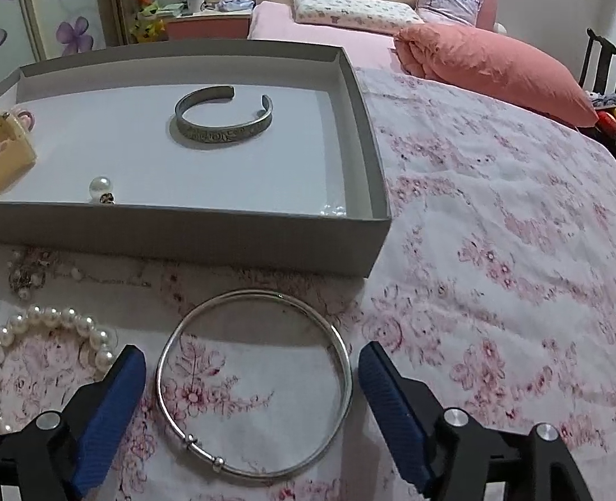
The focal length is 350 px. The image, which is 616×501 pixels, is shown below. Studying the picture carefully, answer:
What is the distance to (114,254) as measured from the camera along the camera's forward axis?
5.34 inches

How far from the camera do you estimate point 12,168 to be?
15.5cm

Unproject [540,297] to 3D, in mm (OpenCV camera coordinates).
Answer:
(125, 23, 152)

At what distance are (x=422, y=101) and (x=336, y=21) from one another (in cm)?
142.4

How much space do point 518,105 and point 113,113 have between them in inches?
44.10

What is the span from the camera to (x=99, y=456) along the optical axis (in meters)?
0.062

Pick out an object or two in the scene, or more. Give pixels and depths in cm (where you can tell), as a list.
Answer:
- pearl bracelet [30, 350]
- silver bangle [254, 388]
- silver cuff [224, 121]
- pearl earring [100, 188]: 14.9 cm

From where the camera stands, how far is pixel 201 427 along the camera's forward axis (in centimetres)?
10.0

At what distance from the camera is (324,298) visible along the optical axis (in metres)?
0.139

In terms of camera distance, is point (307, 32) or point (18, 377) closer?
point (18, 377)

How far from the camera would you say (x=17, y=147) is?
152mm

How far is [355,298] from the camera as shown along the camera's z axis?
0.140 meters

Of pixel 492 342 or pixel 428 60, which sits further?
pixel 428 60

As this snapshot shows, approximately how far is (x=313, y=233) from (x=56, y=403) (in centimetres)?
11.6

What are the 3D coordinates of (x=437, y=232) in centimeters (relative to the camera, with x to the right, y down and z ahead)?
(6.8, -0.9, 17.1)

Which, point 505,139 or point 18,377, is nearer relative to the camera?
point 18,377

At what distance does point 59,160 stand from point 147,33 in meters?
1.925

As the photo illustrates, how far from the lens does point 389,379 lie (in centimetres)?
9.4
